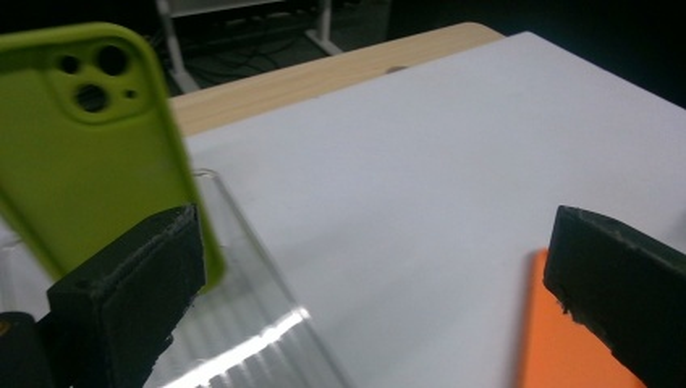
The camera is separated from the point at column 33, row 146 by 13.9 centimeters.
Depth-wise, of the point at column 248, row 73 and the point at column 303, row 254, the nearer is the point at column 303, row 254.
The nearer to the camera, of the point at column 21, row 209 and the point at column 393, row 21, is the point at column 21, row 209.
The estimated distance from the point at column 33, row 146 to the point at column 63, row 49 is 4.2 centimeters.
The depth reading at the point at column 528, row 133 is 37.1 centimeters.
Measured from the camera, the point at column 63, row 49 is 12.8 centimeters away.
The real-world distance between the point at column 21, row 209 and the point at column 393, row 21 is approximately 163.7 centimeters.
